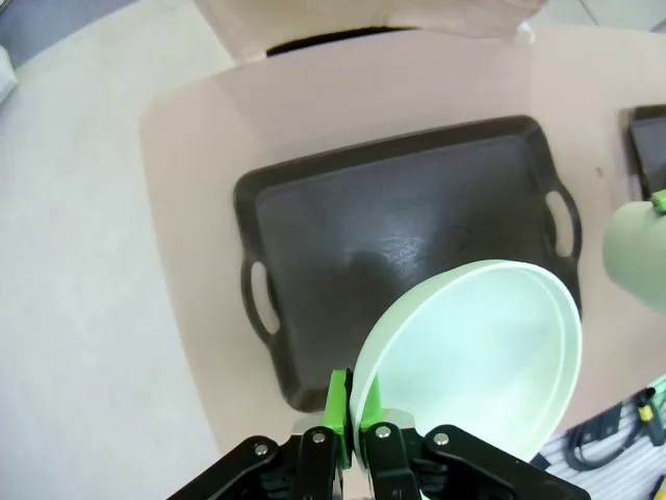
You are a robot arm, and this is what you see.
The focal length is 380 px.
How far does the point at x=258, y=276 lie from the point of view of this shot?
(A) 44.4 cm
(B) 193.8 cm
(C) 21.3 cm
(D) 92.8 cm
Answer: A
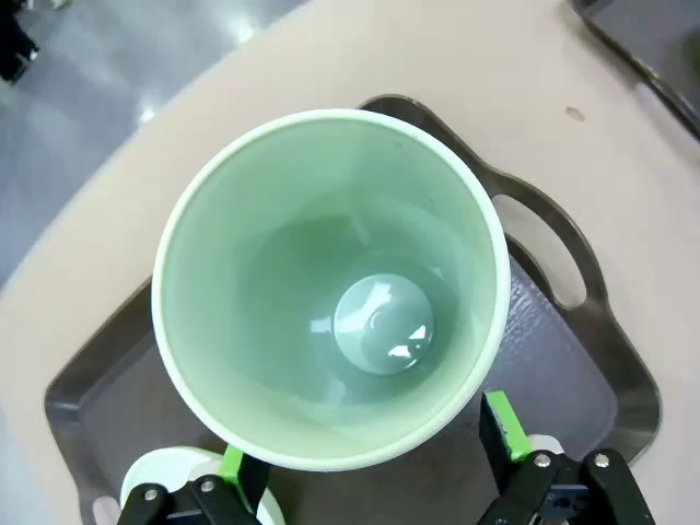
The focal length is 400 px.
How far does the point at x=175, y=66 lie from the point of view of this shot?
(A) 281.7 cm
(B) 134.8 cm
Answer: B
